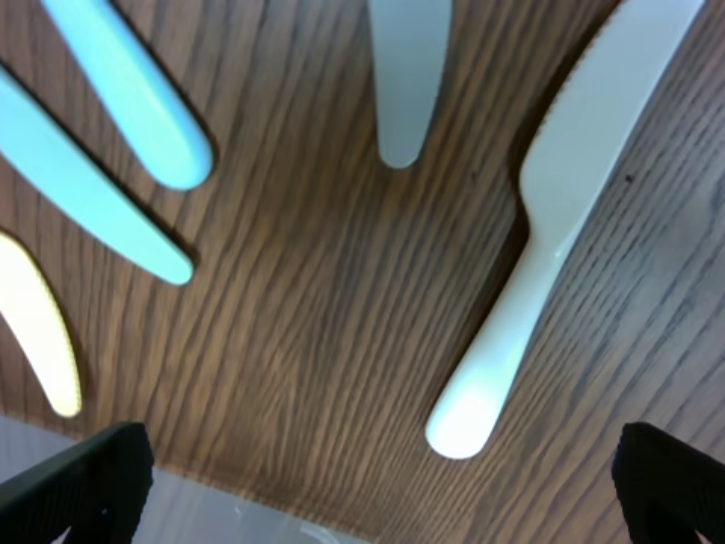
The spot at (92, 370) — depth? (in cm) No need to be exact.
19 centimetres
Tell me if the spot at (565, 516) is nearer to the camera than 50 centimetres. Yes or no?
yes
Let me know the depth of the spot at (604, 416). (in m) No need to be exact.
0.17 metres
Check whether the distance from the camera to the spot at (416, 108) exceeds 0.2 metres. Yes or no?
no
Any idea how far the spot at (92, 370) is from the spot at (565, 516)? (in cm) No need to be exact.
20 centimetres
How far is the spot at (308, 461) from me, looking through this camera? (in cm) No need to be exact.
20 centimetres
